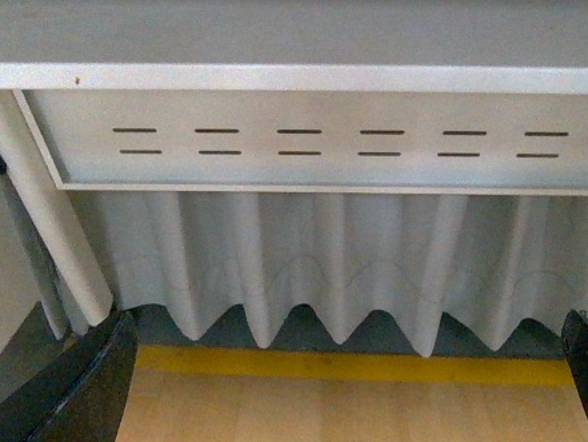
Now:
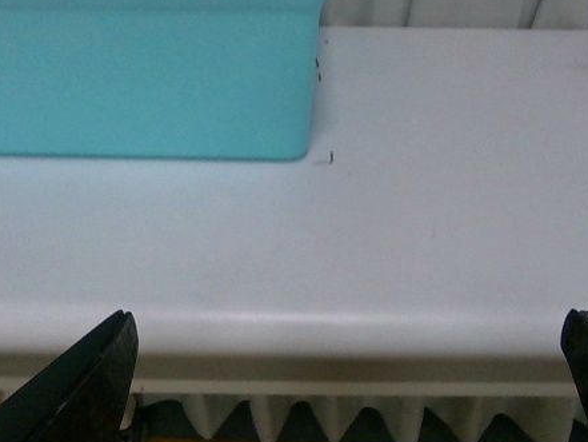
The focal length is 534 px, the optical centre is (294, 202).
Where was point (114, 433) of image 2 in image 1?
on the gripper
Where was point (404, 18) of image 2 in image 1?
hidden
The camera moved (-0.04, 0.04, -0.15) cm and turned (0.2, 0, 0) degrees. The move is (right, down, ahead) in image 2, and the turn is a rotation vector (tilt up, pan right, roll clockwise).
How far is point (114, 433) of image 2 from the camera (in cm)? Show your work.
Match in image 1: it moves with the camera, so can't triangulate
Depth by eye ~ 9.1 cm
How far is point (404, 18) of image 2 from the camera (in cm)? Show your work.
Match in image 1: hidden, so can't triangulate
Depth by eye ~ 61.8 cm
